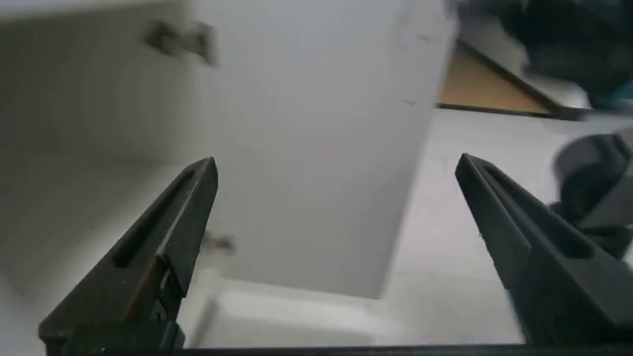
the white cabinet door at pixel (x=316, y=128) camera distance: 0.547 meters
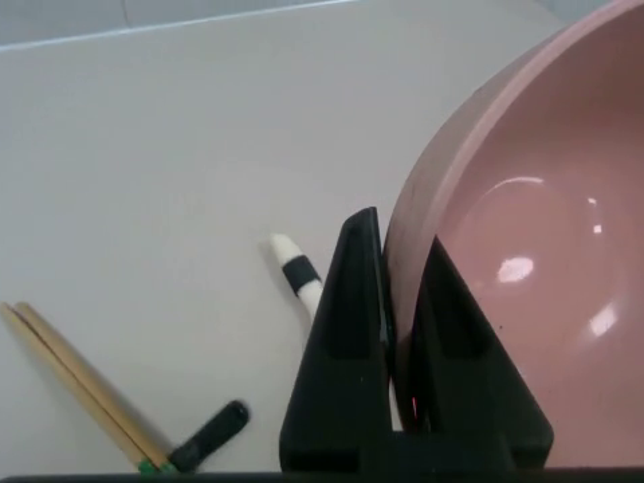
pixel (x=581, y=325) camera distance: 0.141 meters
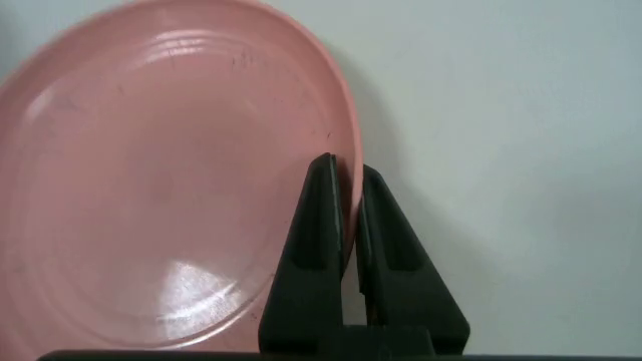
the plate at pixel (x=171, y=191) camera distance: 0.144 meters
